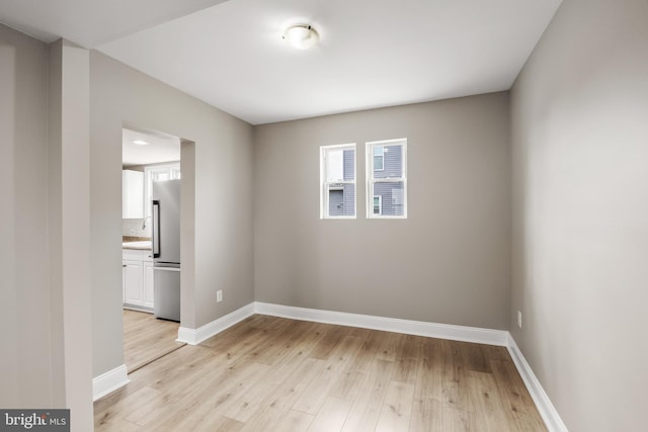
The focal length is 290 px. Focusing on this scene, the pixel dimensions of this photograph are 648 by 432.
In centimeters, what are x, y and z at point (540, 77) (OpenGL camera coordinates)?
(156, 100, -206)

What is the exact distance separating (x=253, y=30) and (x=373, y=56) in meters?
0.94

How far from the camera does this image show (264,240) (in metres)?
4.07

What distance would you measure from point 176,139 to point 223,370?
233 cm

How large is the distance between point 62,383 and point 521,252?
3.45 meters

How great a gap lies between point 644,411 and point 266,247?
3622mm

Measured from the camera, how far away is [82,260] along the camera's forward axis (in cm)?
169

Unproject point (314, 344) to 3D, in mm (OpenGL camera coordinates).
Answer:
(-105, -1404, -3121)

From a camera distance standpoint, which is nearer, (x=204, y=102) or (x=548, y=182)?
(x=548, y=182)

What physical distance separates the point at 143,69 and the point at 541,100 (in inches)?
126

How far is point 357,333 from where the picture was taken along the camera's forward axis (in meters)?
3.41

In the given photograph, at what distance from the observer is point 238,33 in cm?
200

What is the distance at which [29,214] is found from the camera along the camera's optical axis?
160 centimetres

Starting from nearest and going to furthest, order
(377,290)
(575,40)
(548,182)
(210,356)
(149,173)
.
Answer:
(575,40) < (548,182) < (210,356) < (377,290) < (149,173)

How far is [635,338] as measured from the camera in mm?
1101

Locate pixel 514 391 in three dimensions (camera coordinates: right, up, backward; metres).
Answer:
(1.50, -1.37, -2.24)

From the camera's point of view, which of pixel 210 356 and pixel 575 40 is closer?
pixel 575 40

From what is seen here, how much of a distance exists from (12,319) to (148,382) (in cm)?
120

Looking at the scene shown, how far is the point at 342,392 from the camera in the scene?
2273mm

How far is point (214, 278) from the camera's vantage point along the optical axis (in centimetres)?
340

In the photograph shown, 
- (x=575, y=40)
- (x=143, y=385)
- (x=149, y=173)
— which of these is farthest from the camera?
(x=149, y=173)

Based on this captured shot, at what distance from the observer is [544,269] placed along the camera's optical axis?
2035mm
